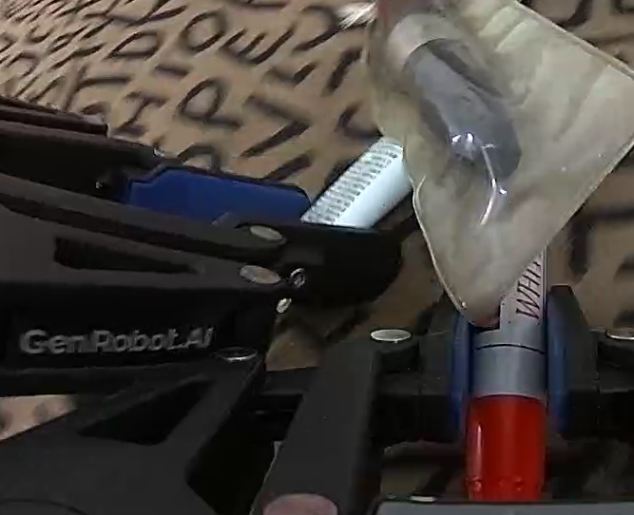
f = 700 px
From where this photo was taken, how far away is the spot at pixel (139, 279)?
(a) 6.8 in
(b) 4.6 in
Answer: (b)
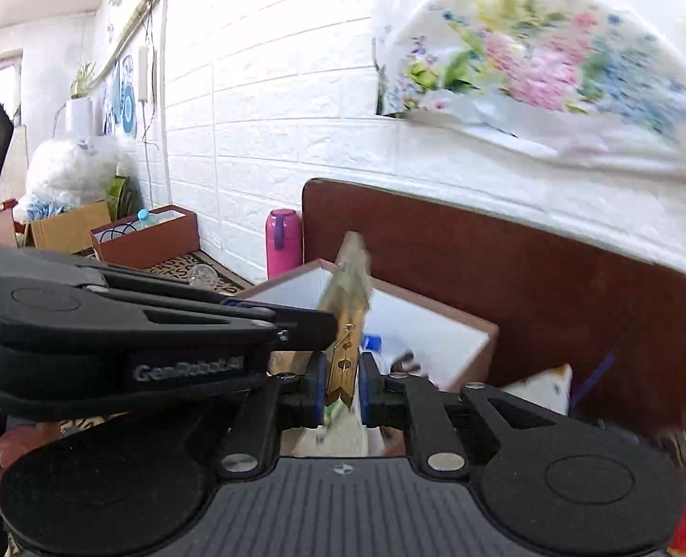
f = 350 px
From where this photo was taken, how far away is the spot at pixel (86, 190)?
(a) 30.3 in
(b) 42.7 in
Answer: (b)
